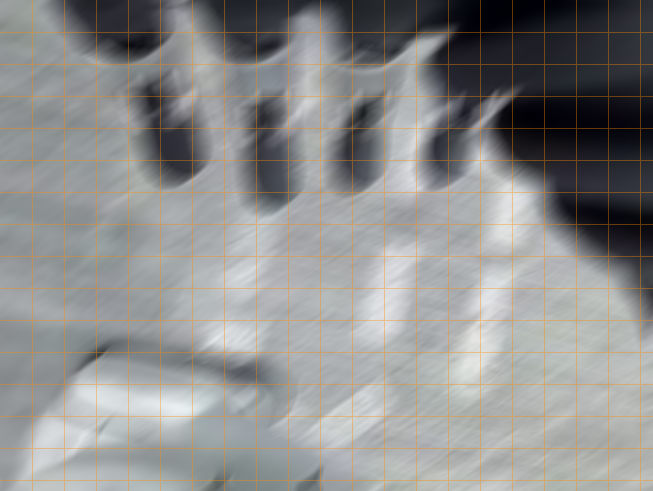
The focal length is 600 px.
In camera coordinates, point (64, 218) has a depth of 61 cm.
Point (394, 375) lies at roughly 64 cm from the camera.
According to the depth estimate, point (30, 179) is 61 cm from the camera.
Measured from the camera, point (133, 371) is 56 cm away.
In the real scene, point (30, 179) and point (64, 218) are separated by 5 cm, point to point.
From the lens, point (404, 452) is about 64 cm away.
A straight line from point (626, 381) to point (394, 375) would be 28 cm long.
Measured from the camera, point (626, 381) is 67 cm away.
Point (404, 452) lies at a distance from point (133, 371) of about 29 cm.
